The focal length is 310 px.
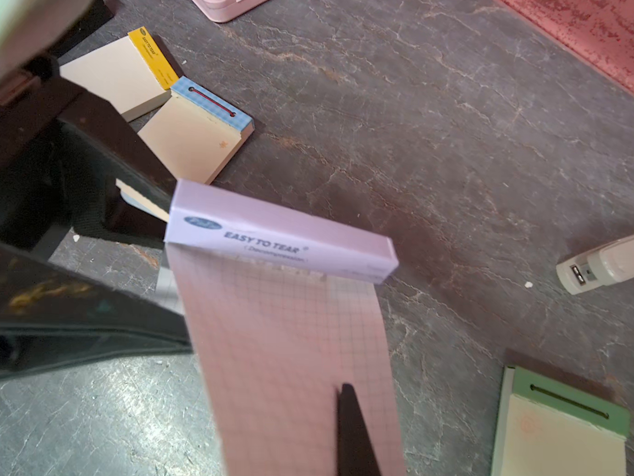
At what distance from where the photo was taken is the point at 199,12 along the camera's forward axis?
387mm

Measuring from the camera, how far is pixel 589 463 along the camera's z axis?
22.6 cm

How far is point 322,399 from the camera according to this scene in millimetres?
84

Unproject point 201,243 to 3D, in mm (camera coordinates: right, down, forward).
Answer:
(-40, 2, 111)

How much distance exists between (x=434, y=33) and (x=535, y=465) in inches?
16.94

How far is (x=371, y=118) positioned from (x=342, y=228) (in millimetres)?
249

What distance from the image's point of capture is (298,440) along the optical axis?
70 mm

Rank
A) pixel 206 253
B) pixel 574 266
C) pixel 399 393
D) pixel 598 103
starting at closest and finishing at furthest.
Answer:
pixel 206 253 → pixel 399 393 → pixel 574 266 → pixel 598 103

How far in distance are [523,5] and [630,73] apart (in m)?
0.160

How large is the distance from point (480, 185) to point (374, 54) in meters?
0.194

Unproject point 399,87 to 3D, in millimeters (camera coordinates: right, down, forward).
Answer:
(96, -164, 353)

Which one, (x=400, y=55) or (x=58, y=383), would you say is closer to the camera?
(x=58, y=383)

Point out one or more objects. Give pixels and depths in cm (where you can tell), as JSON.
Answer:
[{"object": "lilac page", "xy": [293, 342]}, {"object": "worktop", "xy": [469, 127], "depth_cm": 33.6}]

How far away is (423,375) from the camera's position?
25.8cm

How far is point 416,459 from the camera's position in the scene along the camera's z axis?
23.9 centimetres

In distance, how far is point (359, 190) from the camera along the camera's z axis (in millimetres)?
312

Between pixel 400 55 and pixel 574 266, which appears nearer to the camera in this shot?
pixel 574 266

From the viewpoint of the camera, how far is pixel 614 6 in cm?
34.0
